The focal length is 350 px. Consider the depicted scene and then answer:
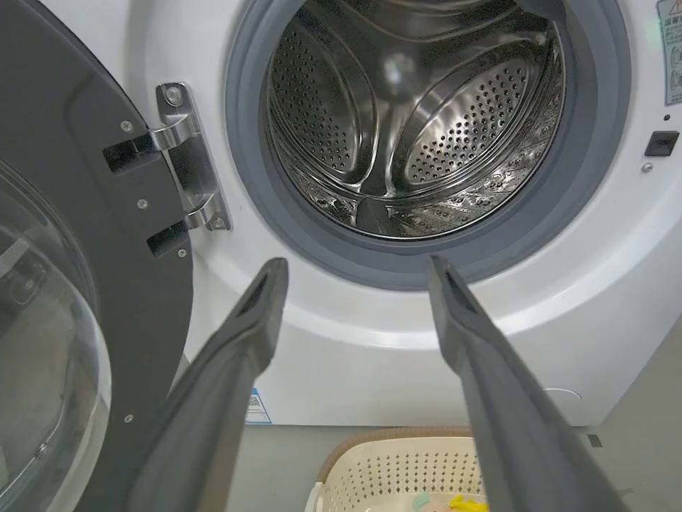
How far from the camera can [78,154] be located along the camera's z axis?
0.23 m

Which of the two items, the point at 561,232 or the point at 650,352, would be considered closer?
the point at 561,232

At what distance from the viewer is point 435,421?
0.53 m

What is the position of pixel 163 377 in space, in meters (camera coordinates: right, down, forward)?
(-0.168, 0.114, 0.337)

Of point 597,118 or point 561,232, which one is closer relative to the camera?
point 597,118

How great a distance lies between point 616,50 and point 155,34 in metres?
0.34

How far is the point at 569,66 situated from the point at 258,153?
279mm

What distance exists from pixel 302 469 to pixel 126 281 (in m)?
0.42

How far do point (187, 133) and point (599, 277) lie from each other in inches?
16.67

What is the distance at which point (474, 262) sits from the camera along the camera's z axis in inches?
14.38

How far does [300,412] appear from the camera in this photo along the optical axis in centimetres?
54.7

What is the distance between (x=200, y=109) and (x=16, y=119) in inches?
4.97

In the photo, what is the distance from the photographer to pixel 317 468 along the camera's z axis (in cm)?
54.4

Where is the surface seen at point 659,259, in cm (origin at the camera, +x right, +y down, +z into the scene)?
(31.1, 0.4, 31.4)

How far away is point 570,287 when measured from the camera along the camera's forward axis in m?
0.37

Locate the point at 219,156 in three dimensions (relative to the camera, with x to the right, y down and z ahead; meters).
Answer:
(-0.112, -0.091, 0.322)

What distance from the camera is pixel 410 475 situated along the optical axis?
47.1cm

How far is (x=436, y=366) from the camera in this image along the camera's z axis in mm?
444

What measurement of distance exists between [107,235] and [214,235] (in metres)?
0.12

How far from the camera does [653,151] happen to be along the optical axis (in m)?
0.27

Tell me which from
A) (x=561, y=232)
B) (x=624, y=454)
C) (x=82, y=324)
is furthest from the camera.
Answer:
(x=624, y=454)

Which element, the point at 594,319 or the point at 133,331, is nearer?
the point at 133,331

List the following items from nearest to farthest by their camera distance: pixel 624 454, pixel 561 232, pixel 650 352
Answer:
pixel 561 232
pixel 650 352
pixel 624 454
